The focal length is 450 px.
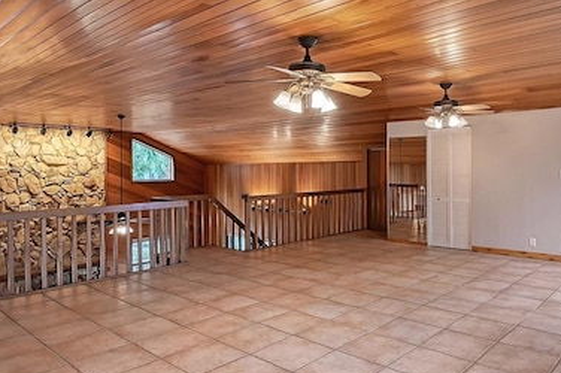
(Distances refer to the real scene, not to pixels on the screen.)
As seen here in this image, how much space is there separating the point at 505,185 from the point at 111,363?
5.51 metres

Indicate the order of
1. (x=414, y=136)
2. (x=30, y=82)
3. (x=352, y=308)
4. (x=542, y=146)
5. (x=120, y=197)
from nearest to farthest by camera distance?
(x=352, y=308) < (x=30, y=82) < (x=542, y=146) < (x=414, y=136) < (x=120, y=197)

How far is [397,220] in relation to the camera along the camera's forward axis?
780 cm

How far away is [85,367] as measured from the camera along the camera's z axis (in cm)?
320

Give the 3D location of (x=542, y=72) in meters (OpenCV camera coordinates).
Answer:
(2.55, -1.11, 4.11)

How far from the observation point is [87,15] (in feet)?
9.24

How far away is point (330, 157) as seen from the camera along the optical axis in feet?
32.8

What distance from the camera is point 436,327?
363 cm

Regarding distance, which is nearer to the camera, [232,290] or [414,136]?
[232,290]

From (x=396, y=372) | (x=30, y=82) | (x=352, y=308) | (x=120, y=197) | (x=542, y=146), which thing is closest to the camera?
(x=396, y=372)

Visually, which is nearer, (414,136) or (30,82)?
(30,82)

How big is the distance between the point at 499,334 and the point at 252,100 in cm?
395

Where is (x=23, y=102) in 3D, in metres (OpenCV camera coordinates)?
(-3.34, -1.13, 6.35)

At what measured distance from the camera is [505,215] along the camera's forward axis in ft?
20.9

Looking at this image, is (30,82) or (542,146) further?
(542,146)

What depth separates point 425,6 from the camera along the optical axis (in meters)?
2.57

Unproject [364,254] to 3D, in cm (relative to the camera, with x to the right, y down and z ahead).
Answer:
(128, 100, 671)

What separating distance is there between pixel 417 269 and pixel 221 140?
5.45 m

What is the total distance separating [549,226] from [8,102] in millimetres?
7442

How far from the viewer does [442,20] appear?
110 inches

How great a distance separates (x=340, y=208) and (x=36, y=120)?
5.60m

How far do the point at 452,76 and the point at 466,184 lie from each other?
113 inches

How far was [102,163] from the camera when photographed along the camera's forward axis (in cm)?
992
